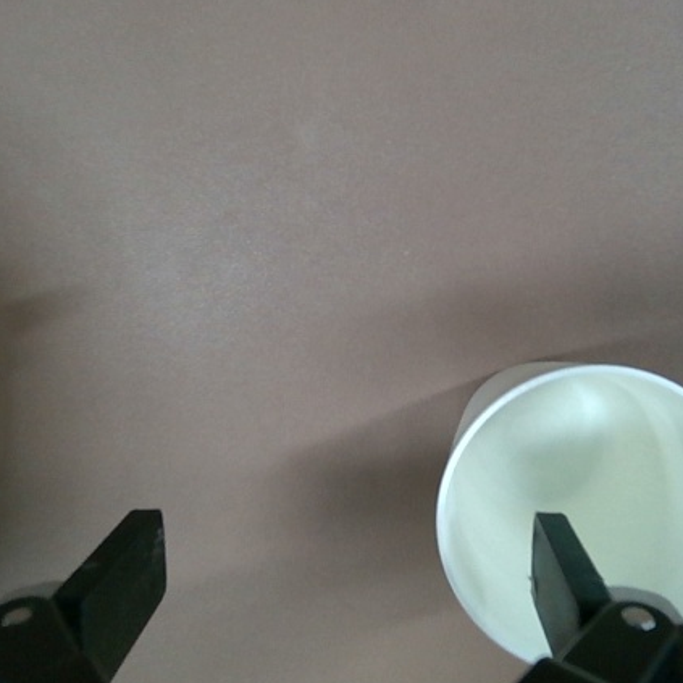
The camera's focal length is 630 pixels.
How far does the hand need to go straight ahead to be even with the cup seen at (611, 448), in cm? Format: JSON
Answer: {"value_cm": 6.1}
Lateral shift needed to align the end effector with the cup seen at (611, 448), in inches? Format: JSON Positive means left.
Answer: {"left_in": -3.6}
